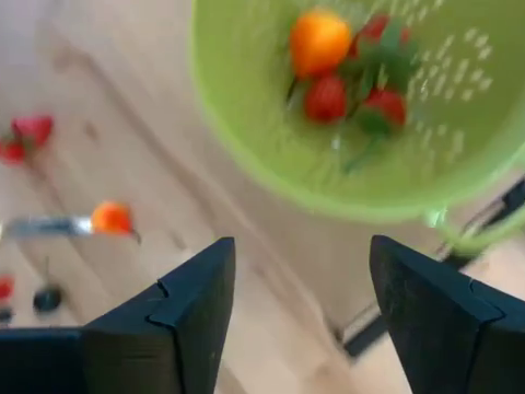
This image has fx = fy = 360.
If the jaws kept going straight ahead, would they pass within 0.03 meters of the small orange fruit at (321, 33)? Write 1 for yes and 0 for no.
0
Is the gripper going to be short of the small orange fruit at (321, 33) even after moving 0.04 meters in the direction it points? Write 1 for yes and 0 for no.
1
